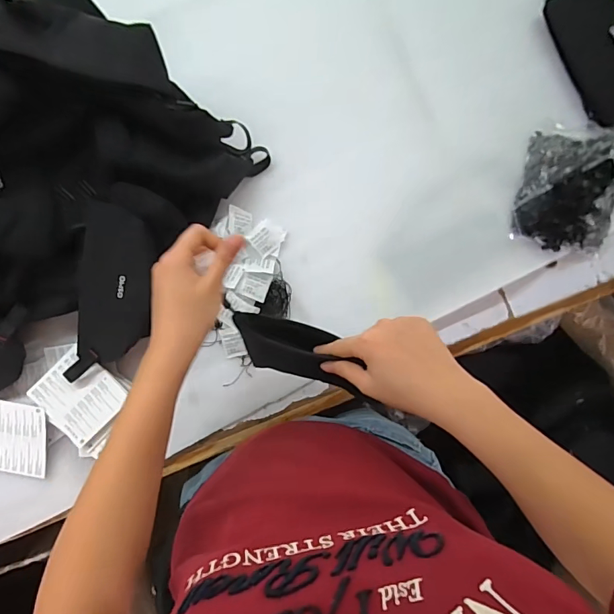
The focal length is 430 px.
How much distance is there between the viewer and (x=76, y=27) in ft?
1.614

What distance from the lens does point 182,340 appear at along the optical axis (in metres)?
0.371

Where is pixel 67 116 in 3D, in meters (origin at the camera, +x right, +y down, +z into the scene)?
(-0.282, -0.220, 0.516)

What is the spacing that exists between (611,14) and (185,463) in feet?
2.658

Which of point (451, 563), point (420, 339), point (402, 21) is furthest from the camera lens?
point (402, 21)

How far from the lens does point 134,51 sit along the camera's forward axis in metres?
0.482

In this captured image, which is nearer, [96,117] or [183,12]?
[96,117]

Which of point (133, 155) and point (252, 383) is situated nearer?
point (133, 155)

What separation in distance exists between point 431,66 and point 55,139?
524 mm

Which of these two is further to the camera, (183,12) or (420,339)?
(183,12)

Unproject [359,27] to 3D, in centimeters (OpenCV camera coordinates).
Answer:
(7.7, -41.6, 69.3)

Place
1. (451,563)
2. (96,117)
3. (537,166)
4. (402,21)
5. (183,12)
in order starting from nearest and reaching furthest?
(451,563)
(96,117)
(537,166)
(402,21)
(183,12)

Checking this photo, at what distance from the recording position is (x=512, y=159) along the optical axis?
2.079 feet

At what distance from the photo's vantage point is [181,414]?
0.566m

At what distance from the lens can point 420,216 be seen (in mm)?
645

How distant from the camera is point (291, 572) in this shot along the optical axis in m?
0.225

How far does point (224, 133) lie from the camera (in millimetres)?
570

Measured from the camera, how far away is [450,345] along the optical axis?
607mm

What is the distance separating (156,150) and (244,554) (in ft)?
1.470

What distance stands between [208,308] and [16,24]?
387mm

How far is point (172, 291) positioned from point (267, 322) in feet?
0.365

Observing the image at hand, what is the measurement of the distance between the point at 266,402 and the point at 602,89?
0.620 m

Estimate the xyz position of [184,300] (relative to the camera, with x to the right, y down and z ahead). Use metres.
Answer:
(-0.108, -0.004, 0.375)
